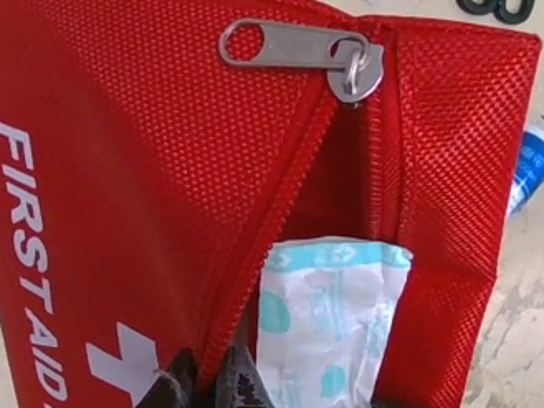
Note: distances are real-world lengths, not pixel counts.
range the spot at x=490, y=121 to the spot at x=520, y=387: 45 cm
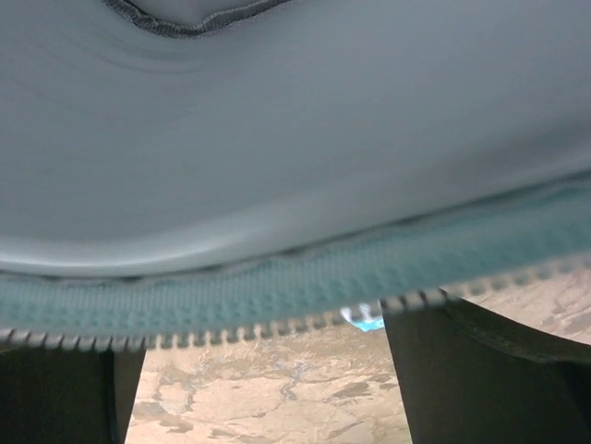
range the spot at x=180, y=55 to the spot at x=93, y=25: 2 cm
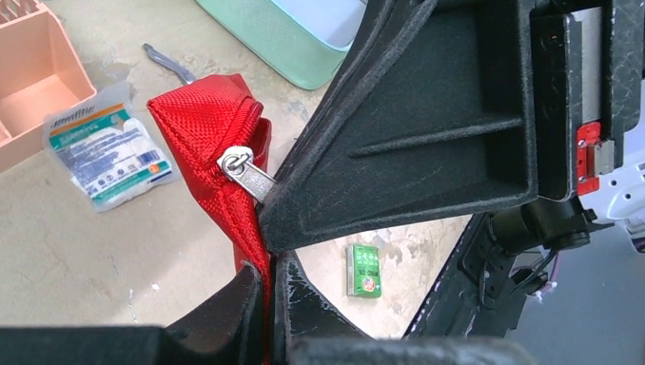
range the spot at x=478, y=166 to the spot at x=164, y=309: 32 cm
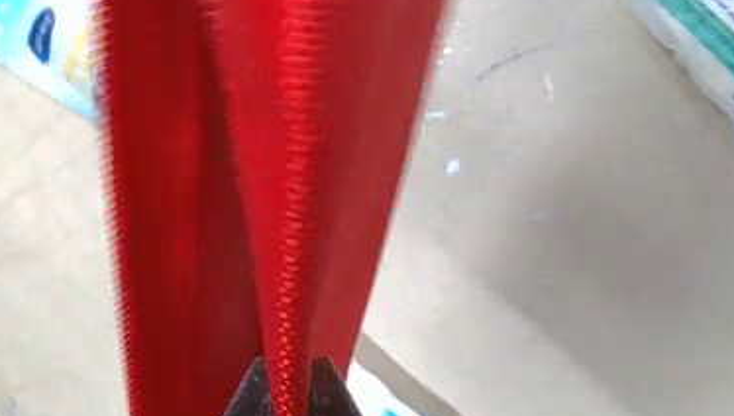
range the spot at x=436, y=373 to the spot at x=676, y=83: 14 cm
